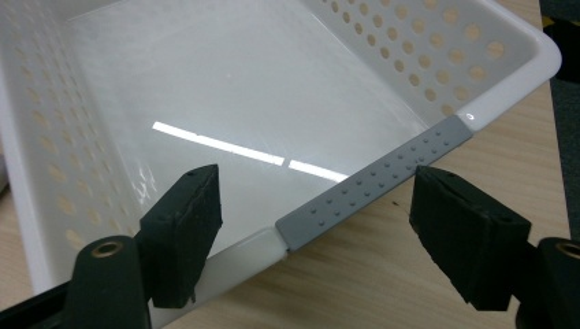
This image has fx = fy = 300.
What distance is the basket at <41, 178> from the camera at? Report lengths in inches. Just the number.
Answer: 3.7
